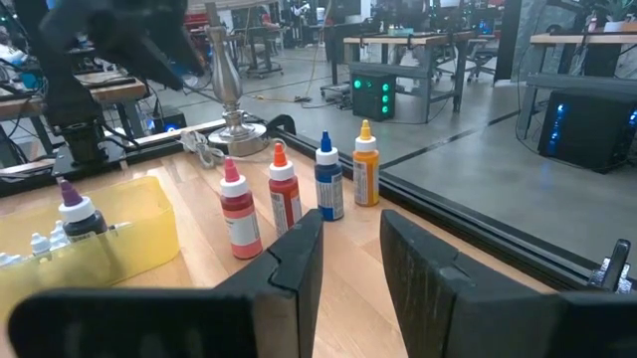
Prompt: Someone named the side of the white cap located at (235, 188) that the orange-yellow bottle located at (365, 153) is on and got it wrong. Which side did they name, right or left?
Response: left

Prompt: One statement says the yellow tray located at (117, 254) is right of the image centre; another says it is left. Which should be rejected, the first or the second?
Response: the first

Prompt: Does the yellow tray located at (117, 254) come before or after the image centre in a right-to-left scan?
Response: after

